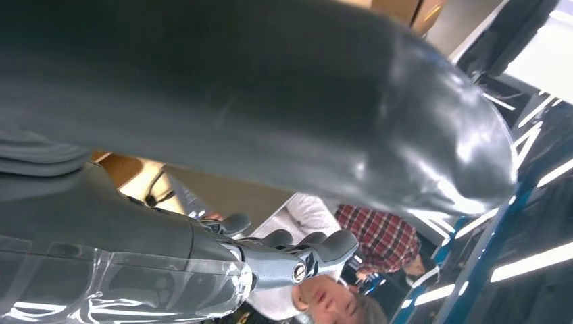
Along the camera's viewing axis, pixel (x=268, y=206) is 0.382m out.
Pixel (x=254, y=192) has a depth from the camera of 0.406m.
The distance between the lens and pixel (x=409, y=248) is 2.148m.
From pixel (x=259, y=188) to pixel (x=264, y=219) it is 0.055m.
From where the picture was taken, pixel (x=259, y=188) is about 0.408m away.
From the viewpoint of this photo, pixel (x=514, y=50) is 0.857m away.
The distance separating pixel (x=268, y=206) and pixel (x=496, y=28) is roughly 0.932m.
